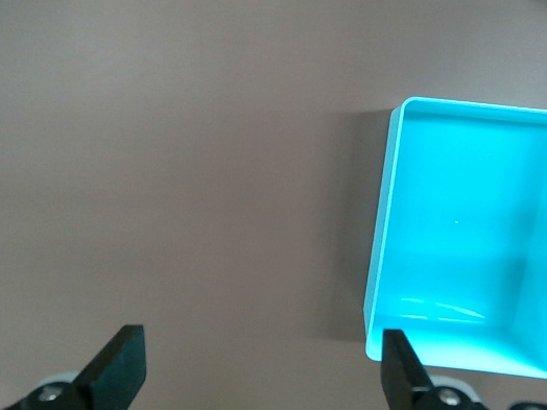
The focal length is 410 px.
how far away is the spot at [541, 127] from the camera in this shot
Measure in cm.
around 51.2 centimetres

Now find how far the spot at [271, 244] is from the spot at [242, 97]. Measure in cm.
around 20.9 centimetres

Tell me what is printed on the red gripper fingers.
The fingers are black, with no visible print.

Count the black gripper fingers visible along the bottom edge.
There are two black gripper fingers.

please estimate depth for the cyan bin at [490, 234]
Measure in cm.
around 55.3 centimetres

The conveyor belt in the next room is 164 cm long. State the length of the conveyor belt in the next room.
The conveyor belt in the next room is 164 cm long.

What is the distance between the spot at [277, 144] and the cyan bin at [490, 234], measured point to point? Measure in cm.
around 32.4 centimetres

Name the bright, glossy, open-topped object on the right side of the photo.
A plastic bin

